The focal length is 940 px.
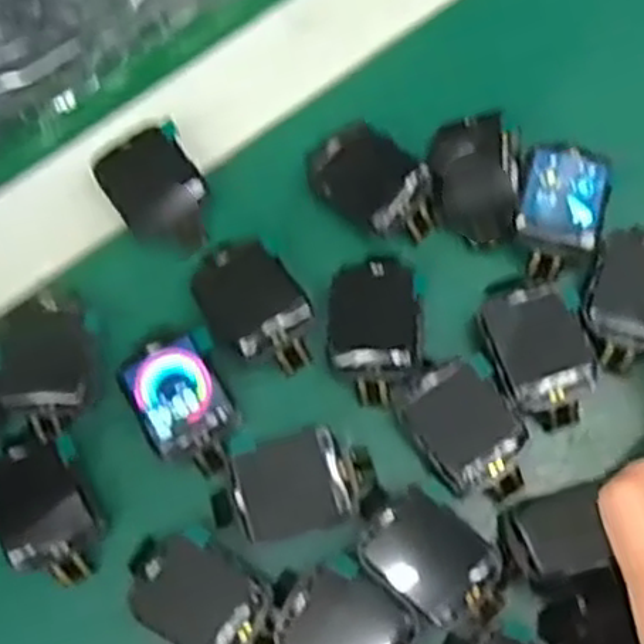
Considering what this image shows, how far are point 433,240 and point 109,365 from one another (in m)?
0.12

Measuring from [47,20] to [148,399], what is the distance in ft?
0.51

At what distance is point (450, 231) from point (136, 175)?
0.390 feet

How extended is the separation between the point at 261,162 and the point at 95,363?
0.318 feet

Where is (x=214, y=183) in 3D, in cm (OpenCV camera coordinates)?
(-4.0, -5.2, 35.0)

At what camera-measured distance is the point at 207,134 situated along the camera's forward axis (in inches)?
14.18

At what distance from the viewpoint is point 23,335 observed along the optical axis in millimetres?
324

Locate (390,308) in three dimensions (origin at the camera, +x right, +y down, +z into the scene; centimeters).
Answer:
(2.4, -0.5, 32.3)

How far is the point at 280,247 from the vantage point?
34.8cm

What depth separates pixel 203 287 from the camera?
33.1cm

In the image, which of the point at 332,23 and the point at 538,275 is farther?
the point at 332,23

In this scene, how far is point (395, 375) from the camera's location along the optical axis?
32.0cm

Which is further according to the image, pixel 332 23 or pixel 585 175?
pixel 332 23

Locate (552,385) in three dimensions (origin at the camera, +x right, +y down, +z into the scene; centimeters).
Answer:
(7.7, 2.1, 31.7)

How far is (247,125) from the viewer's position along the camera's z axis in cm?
36.3

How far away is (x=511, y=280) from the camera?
1.118ft

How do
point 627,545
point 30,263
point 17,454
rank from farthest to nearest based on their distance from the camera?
point 30,263, point 17,454, point 627,545

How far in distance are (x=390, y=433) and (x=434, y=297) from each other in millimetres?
52

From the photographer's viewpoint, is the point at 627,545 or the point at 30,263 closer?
the point at 627,545

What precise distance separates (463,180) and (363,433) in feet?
0.33

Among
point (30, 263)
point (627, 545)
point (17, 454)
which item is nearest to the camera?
point (627, 545)

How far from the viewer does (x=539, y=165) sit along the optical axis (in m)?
0.33

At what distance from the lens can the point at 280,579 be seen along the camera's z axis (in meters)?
0.31
